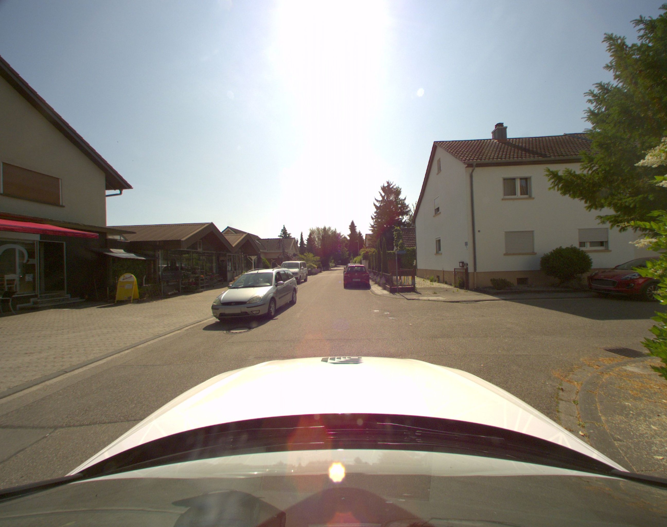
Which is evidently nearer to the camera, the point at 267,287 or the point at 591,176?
the point at 591,176

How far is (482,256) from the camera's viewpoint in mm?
12879

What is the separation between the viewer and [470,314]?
7307 millimetres

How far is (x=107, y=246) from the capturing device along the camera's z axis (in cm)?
1339

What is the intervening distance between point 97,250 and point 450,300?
16976 millimetres

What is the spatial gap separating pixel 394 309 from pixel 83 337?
8.46m

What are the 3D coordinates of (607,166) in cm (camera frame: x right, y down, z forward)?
(324, -114, 301)

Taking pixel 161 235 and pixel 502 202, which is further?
pixel 161 235

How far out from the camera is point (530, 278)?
12.8m

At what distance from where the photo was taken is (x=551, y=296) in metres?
10.1

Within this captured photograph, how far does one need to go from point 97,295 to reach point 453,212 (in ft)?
64.2

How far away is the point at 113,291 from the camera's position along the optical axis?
533 inches

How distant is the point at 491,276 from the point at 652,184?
38.9 feet

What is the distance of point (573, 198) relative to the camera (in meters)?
3.55

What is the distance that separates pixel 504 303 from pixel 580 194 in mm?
6634

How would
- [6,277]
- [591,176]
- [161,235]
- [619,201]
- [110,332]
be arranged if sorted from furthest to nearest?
[161,235] → [6,277] → [110,332] → [591,176] → [619,201]

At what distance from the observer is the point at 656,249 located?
2148 millimetres

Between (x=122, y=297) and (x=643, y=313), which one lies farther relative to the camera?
(x=122, y=297)

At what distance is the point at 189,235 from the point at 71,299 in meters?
6.12

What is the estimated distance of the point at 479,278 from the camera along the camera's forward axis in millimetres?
12869

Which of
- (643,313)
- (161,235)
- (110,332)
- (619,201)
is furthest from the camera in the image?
(161,235)

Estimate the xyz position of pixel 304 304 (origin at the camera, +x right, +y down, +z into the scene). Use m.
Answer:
(-1.34, 1.64, 9.90)

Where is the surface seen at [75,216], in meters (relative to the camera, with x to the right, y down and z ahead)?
(-12.59, -2.18, 11.98)
